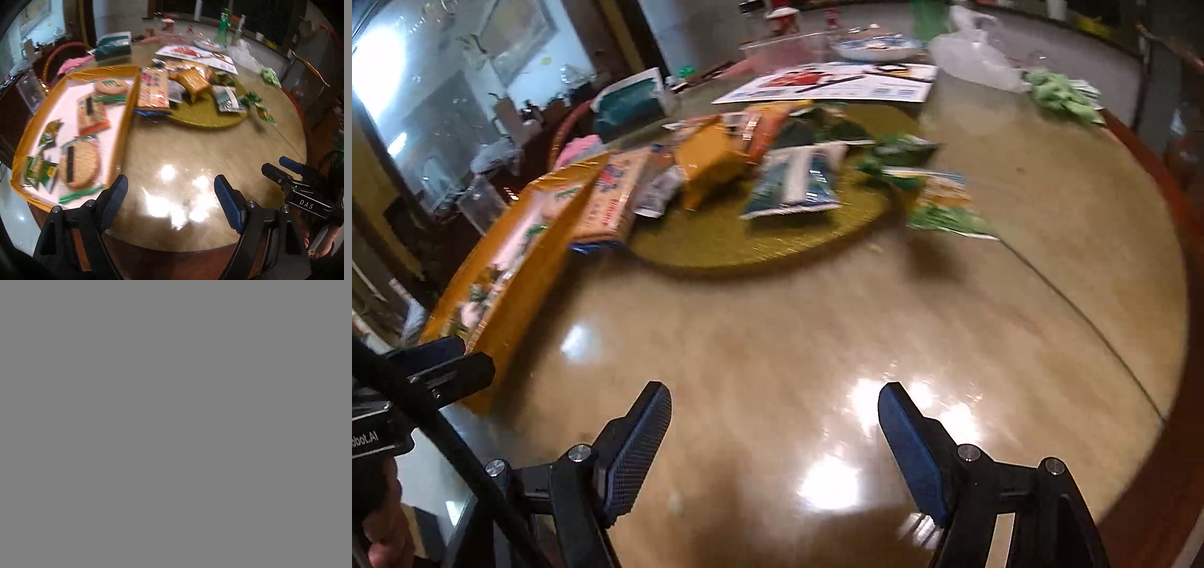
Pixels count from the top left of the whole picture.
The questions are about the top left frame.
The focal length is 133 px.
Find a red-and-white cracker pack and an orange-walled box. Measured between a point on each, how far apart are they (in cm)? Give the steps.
Red-and-white cracker pack: at (153, 87), depth ~ 23.4 cm
Orange-walled box: at (127, 103), depth ~ 18.8 cm
Offset across the image ~ 5.6 cm
Depth offset = 23.4 - 18.8 = 4.6 cm
Distance = sqrt(offset across the image**2 + depth offset**2) = sqrt(5.6**2 + 4.6**2) = 7.2 cm
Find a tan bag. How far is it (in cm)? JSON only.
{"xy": [193, 82], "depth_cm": 25.7}
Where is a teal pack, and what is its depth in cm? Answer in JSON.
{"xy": [113, 46], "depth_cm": 34.7}
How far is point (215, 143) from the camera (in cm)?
25.0
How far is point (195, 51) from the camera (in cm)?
47.1
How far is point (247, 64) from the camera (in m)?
0.446
